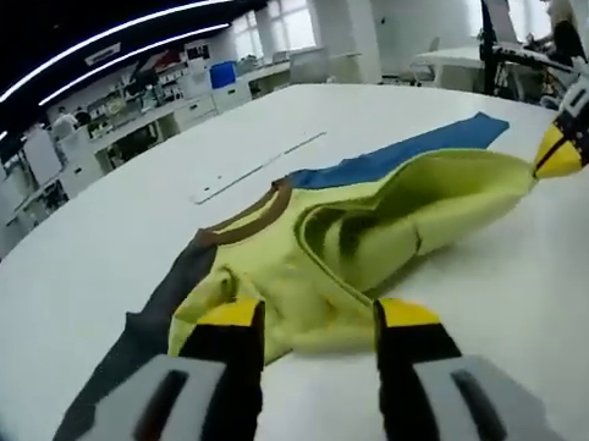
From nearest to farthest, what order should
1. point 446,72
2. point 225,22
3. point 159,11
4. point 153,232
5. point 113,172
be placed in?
point 153,232, point 113,172, point 446,72, point 159,11, point 225,22

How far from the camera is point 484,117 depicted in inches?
15.77

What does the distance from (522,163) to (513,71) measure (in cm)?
206.2

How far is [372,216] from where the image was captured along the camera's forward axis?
7.25 inches

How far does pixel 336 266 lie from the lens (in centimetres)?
17.3

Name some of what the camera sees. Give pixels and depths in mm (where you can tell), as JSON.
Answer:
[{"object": "dark grey sleeve", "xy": [133, 353], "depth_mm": 187}, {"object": "blue sleeve", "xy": [402, 158]}, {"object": "garment", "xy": [341, 237], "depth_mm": 176}]

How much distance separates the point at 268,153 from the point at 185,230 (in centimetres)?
22.3

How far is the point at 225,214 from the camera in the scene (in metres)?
0.346

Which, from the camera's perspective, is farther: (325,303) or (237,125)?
(237,125)

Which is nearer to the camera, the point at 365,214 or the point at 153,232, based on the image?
the point at 365,214

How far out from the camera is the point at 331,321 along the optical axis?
0.175m

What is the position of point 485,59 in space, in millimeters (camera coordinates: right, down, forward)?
(653, -542, 572)

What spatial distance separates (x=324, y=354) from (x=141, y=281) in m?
0.235

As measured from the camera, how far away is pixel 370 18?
3.318m

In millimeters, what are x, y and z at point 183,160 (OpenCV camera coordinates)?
(-276, -141, 586)

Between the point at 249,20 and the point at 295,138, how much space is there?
6941mm

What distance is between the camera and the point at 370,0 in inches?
140.54

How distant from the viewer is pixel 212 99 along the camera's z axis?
208.2 cm
